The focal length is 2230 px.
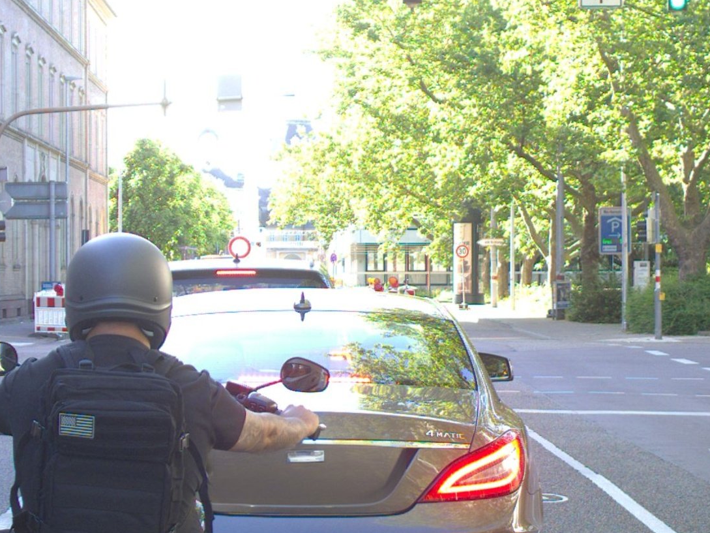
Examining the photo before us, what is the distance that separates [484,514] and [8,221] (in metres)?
56.4

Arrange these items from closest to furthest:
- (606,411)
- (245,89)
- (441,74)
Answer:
(606,411), (245,89), (441,74)

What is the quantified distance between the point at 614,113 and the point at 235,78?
1004 centimetres

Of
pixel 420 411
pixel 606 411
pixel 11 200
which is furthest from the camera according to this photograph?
pixel 11 200

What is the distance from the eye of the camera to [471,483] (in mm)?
7991

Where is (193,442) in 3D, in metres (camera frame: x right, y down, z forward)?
(-0.36, 0.39, 4.97)

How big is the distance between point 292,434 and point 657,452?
1410 cm

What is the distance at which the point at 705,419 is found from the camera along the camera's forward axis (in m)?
24.0

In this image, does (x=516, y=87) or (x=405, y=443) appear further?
(x=516, y=87)

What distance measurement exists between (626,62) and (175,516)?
2014 inches

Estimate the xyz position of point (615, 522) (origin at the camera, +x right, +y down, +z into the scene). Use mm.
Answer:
(1603, 1560, 13728)

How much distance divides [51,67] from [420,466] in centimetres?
6627

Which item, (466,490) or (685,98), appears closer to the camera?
(466,490)

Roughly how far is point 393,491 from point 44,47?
64.5 m

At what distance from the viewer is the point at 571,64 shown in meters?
61.1

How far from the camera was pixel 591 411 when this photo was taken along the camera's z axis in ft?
82.4

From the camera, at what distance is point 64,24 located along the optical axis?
2985 inches

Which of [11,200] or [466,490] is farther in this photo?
[11,200]

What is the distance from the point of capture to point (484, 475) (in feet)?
26.4

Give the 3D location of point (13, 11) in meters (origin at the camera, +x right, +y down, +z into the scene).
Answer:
(-9.83, -7.29, 64.28)

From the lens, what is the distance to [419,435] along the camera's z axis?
800 cm

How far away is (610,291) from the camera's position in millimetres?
71208

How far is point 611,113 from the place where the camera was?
2192 inches
